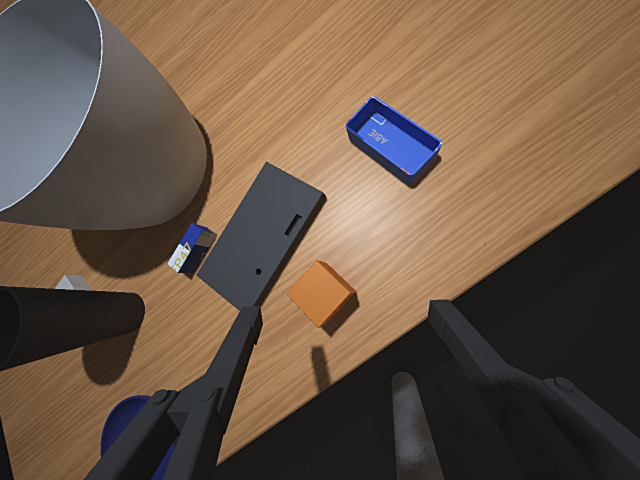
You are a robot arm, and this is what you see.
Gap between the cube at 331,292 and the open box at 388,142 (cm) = 11
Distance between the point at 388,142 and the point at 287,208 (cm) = 12
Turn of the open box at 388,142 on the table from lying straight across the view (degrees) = 45
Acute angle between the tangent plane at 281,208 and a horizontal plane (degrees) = 0
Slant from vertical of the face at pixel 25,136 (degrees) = 6
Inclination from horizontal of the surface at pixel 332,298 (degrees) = 0
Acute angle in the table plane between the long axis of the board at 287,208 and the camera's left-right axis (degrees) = 57
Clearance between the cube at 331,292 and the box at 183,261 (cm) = 12
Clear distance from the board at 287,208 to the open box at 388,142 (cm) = 6
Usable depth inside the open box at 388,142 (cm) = 2
